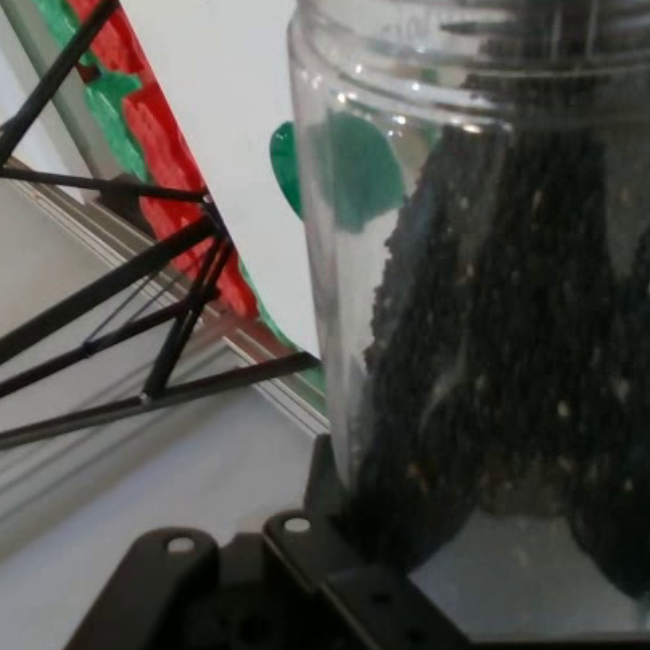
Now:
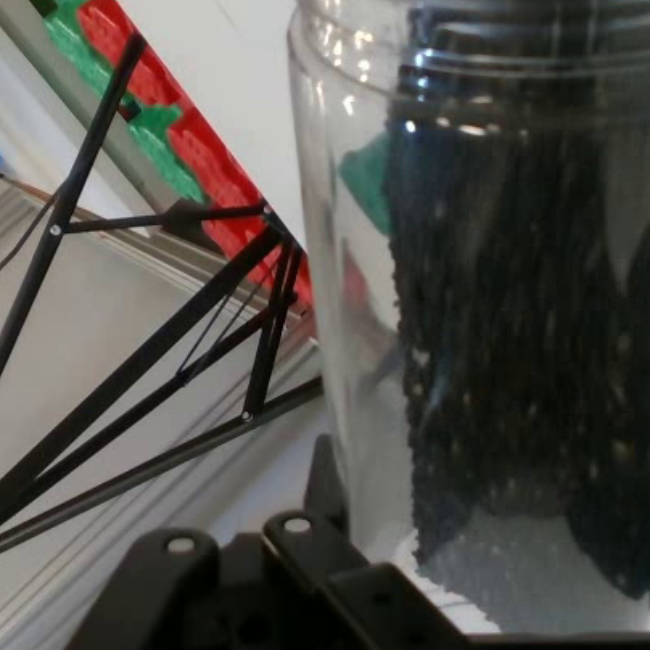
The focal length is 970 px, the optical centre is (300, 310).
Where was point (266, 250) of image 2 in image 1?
[197, 239]
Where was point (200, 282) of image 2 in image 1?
[123, 258]
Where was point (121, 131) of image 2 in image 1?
[77, 91]
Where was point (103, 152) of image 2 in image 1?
[54, 108]
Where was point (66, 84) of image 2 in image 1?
[31, 32]
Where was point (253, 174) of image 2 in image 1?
[200, 161]
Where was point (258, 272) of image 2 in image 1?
[184, 260]
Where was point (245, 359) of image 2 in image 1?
[153, 344]
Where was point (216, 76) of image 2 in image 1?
[181, 51]
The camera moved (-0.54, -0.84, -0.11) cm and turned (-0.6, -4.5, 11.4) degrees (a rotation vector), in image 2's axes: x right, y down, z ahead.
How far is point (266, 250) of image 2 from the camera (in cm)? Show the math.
Same point in image 1: (197, 239)
Lens distortion: small
With the camera's turn undone = (197, 239) rotated by (0.6, 4.5, -11.4) degrees = (260, 243)
Parallax in y = 243 - 250 = -7 px, too small to triangulate
Depth: about 94.7 cm
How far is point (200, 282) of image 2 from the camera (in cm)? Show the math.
Same point in image 1: (123, 258)
Lens distortion: small
With the camera's turn undone = (123, 258) rotated by (0.6, 4.5, -11.4) degrees = (193, 277)
Parallax in x = 193 - 200 = -7 px, too small to triangulate
Depth: about 146.7 cm
